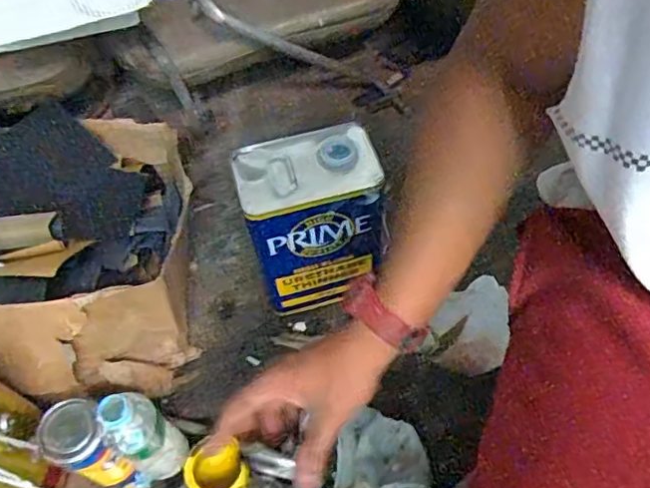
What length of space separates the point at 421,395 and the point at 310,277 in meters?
0.21

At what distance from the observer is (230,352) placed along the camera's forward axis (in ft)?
2.61

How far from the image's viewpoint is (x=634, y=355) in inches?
14.13

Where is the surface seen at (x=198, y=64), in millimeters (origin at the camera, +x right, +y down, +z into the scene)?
(-197, -280, 888)

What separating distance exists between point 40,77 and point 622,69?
2.758 feet

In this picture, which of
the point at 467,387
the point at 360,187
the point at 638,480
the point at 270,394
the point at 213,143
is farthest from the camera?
the point at 213,143

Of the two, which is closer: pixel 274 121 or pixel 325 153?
pixel 325 153

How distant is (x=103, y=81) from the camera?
34.65 inches

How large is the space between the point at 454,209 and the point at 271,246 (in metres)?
0.30

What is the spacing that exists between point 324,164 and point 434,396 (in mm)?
341

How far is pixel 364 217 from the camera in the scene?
0.67 metres

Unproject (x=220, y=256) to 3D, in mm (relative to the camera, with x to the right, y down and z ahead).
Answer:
(-162, 20, 881)

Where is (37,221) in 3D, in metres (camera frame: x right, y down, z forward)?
(-0.378, -0.030, 0.748)

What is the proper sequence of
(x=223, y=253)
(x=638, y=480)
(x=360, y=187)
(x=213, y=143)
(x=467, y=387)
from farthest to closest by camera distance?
(x=213, y=143) > (x=223, y=253) > (x=467, y=387) > (x=360, y=187) > (x=638, y=480)

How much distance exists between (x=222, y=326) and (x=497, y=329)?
396 millimetres

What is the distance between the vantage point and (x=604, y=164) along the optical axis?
28.2cm

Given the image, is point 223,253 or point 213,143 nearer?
point 223,253

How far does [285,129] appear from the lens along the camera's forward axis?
1.06 metres

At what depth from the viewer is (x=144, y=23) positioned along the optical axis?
85.9cm

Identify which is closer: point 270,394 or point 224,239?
point 270,394

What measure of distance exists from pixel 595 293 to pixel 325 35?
696mm

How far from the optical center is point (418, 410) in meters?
0.73

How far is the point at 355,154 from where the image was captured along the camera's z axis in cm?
64.6
